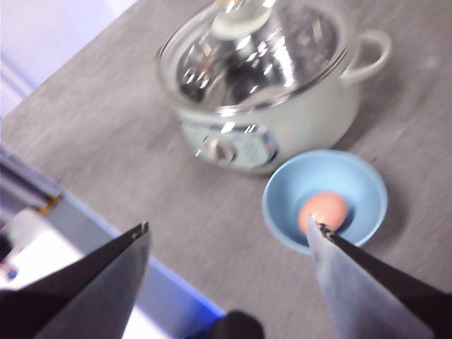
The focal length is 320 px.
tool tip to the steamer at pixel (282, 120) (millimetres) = 217
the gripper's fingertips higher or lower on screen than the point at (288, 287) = higher
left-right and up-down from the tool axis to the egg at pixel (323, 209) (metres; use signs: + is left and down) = (-0.099, 0.091)
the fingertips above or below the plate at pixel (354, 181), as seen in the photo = below
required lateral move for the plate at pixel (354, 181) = right
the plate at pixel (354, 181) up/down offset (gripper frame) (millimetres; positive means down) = 70
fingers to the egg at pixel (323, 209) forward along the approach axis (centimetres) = 18.6
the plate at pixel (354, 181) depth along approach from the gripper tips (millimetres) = 212
